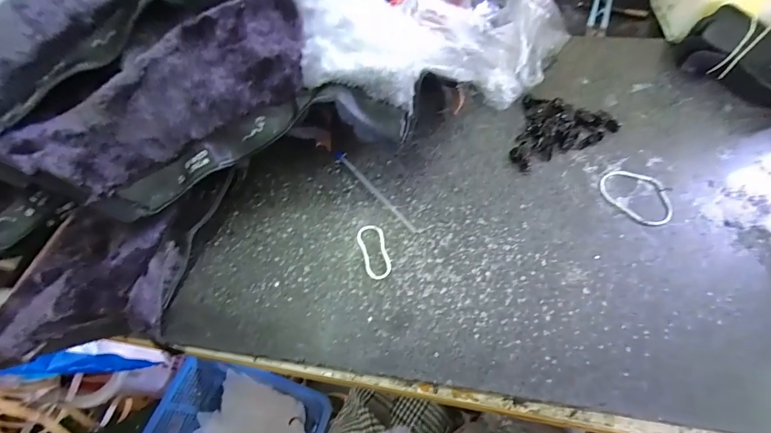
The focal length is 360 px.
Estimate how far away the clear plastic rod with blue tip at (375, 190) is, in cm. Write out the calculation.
Edge pixels: (336, 152), (417, 233)
Physical size ≈ 10.7 cm
Size in the image = √((417 − 336)² + (233 − 152)²) = 115 px
Depth = focal length × physical size / size in the image = 360 × 10.7 / 115 = 33.5 cm
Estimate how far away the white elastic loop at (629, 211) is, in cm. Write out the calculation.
Edge pixels: (605, 173), (671, 219)
Physical size ≈ 6.9 cm
Size in the image = √((671 − 605)² + (219 − 173)²) = 80 px
Depth = focal length × physical size / size in the image = 360 × 6.9 / 80 = 31.1 cm
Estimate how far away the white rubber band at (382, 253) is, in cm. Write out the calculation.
Edge pixels: (366, 225), (382, 279)
Physical size ≈ 4.8 cm
Size in the image = √((382 − 366)² + (279 − 225)²) = 56 px
Depth = focal length × physical size / size in the image = 360 × 4.8 / 56 = 30.9 cm
